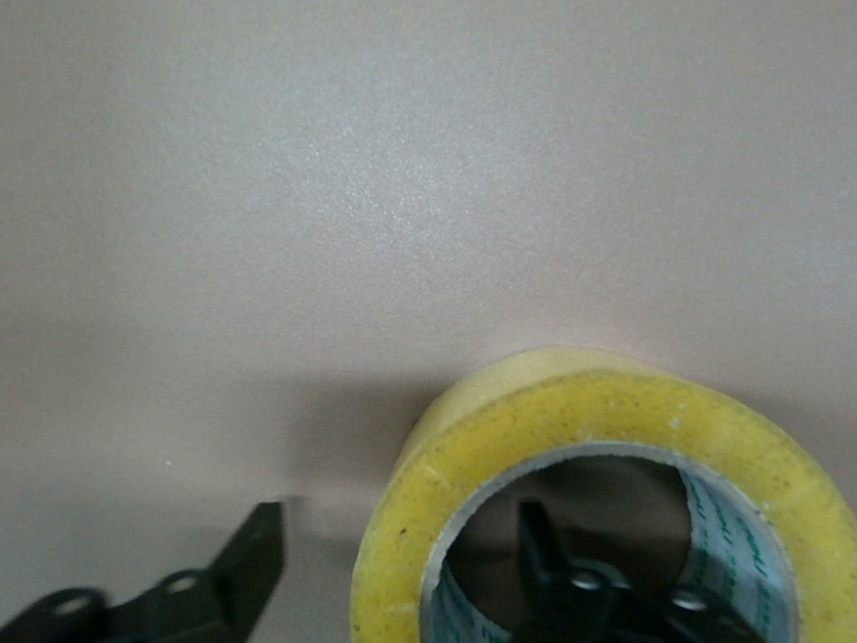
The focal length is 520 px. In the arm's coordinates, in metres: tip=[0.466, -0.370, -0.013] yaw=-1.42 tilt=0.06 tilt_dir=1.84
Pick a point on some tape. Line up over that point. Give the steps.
Tape: at (603, 401)
Going straight down, the gripper lands at: (400, 523)
Gap right in the image ≈ 0.048 m
Gap up in the image ≈ 0.052 m
Image right, in the arm's axes = (cos(yaw), sin(yaw)) = (cos(-1.42), sin(-1.42)) = (0.150, -0.989)
Image up, in the arm's axes = (-sin(yaw), cos(yaw)) = (0.989, 0.150)
Move = gap right · image right + gap up · image up = 0.048 · (0.150, -0.989) + 0.052 · (0.989, 0.150) = (0.059, -0.040) m
New position = tip + move = (0.466, -0.370) + (0.059, -0.040) = (0.525, -0.410) m
Length of the move = √(0.059² + (-0.040)²) = 0.071 m
Lined up already (within 0.02 m)? 0.071 ≥ 0.02, so no
